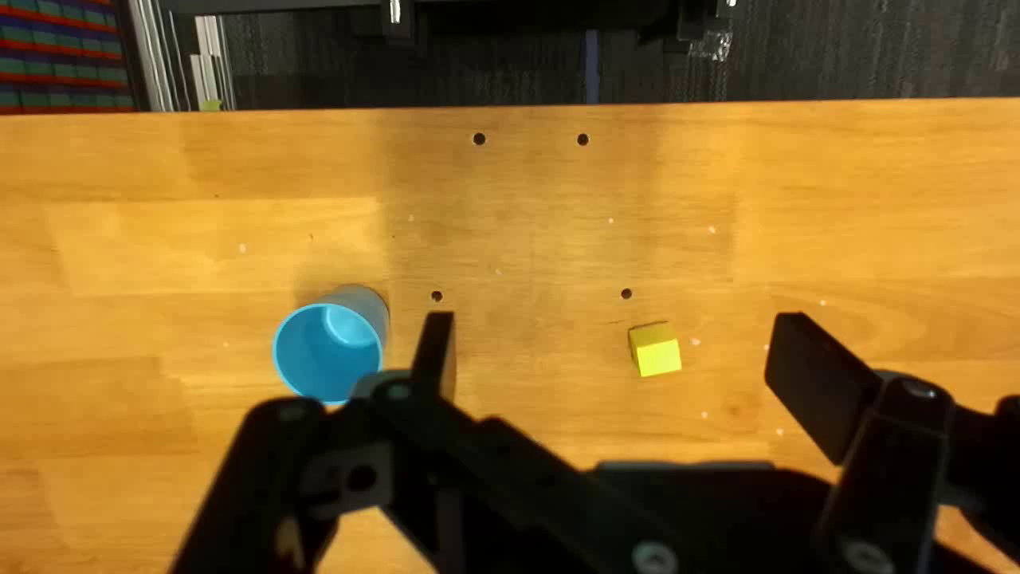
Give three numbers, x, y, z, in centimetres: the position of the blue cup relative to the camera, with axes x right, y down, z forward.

[-15.7, 4.1, 50.6]

